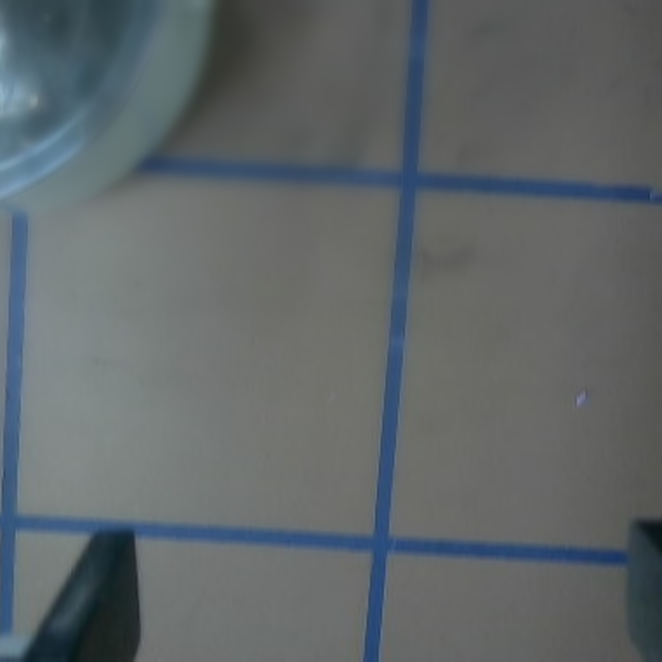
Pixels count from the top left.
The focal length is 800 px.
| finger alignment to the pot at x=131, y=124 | left 11 cm; up 10 cm |
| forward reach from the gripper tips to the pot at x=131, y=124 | 26 cm |
